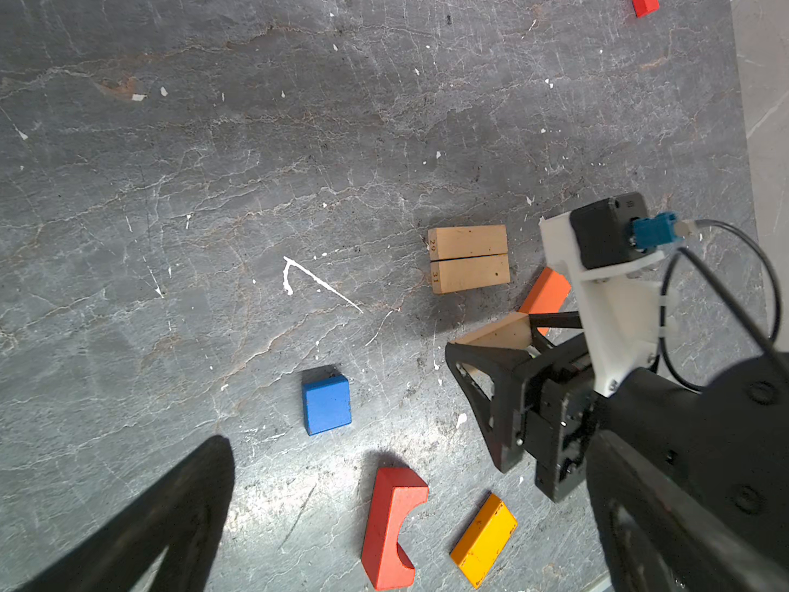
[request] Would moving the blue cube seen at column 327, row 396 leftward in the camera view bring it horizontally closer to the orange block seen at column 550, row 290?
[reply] No
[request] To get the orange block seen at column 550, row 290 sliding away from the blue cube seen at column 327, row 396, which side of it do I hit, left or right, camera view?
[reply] Left
